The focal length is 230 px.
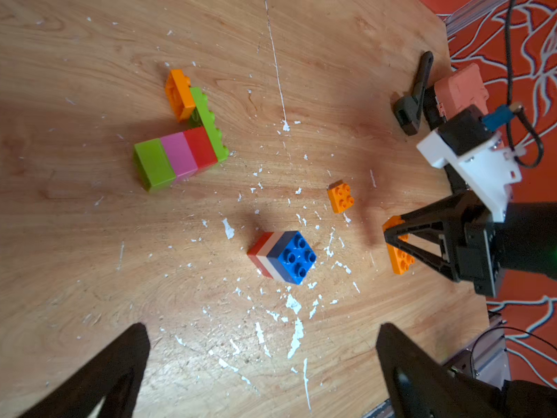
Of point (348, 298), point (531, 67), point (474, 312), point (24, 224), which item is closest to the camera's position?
point (24, 224)

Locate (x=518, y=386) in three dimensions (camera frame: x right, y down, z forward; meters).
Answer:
(0.361, 0.251, 0.390)

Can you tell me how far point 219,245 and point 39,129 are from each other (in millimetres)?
161

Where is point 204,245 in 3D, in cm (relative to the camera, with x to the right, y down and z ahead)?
(-7.0, 3.2, 21.8)

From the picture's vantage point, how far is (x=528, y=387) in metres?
0.382

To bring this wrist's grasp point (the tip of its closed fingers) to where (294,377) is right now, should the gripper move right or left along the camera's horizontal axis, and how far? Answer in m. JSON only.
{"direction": "right", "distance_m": 0.023}

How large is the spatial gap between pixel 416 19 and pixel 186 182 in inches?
25.24

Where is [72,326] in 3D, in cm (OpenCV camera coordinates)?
(-14.7, 7.8, 15.8)

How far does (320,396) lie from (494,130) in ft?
0.996

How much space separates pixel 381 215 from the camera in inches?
15.04

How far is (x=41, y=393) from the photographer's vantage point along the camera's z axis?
0.146 meters

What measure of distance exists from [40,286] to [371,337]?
36.6 centimetres

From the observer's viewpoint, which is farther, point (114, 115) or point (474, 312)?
point (474, 312)

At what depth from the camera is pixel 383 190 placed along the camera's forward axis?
1.289 ft

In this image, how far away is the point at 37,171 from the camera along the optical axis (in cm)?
15.4

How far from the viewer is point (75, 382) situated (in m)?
0.064

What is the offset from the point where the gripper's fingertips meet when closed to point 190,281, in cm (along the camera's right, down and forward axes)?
(-7.3, 1.3, 11.1)

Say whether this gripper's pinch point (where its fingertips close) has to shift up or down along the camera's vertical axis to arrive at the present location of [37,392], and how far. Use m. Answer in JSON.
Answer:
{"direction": "down", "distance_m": 0.065}

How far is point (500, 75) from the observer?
24.53 inches

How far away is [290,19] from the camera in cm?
31.5

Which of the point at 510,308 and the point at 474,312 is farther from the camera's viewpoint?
the point at 510,308

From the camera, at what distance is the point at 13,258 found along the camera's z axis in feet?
0.470

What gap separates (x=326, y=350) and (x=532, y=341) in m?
0.612

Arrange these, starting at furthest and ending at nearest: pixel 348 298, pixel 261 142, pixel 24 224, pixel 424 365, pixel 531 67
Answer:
pixel 531 67
pixel 348 298
pixel 261 142
pixel 24 224
pixel 424 365

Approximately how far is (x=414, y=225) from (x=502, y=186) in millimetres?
80

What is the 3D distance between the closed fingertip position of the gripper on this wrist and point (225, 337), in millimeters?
147

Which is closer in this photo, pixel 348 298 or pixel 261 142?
pixel 261 142
